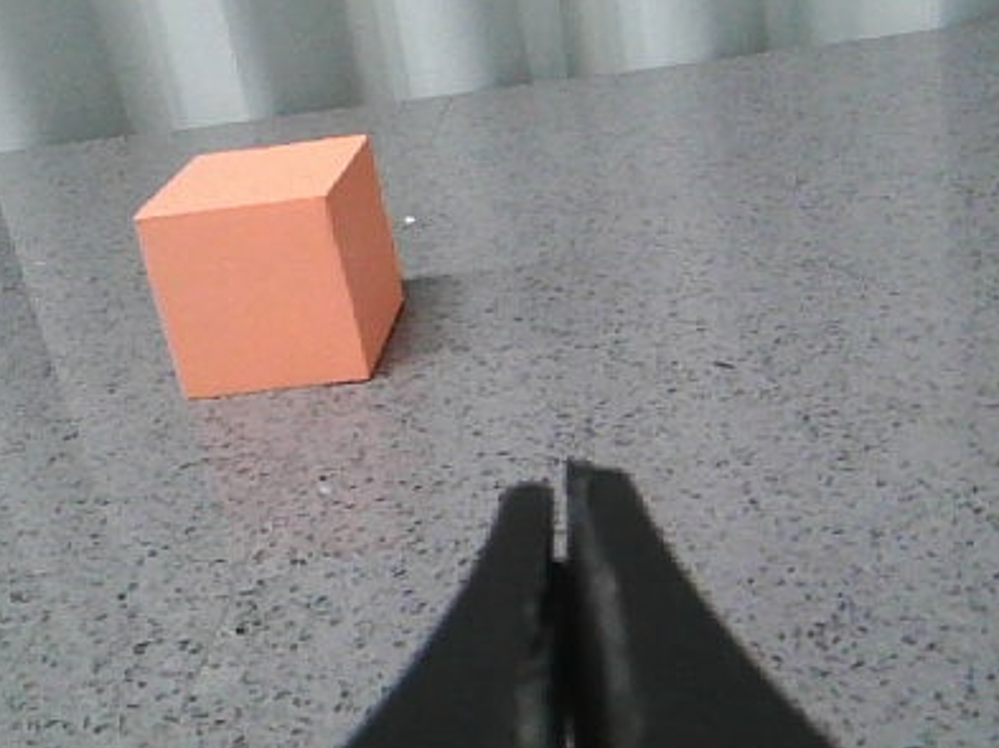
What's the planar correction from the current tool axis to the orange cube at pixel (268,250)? 0.089 m to the left, then 0.068 m down
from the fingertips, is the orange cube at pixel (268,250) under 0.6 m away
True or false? true
